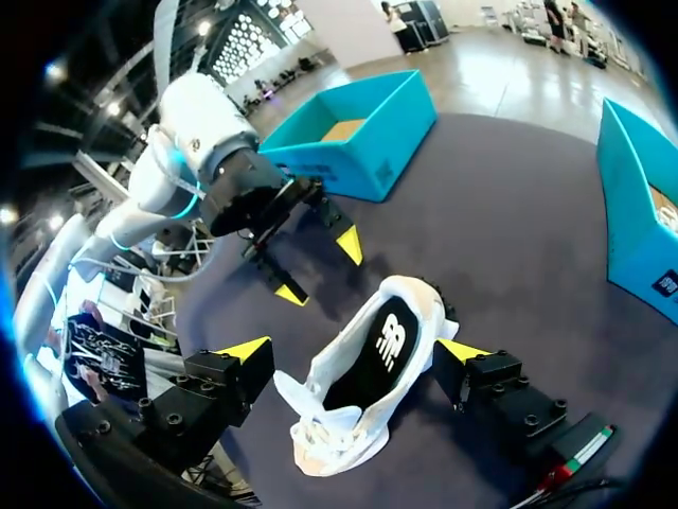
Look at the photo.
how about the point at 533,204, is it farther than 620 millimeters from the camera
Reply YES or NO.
NO.

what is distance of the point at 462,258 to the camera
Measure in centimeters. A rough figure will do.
In camera coordinates, the point at 462,258 has a depth of 28 centimeters.

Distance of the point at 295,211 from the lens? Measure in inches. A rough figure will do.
The distance from the camera to the point at 295,211 is 20 inches.

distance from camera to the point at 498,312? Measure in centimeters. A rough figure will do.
The point at 498,312 sits 23 centimeters from the camera.

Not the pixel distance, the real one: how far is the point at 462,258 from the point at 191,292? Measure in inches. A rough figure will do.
The direct distance between the point at 462,258 and the point at 191,292 works out to 33 inches.

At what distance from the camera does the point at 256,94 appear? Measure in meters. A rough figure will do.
Relative to the camera, the point at 256,94 sits at a depth of 4.77 meters.

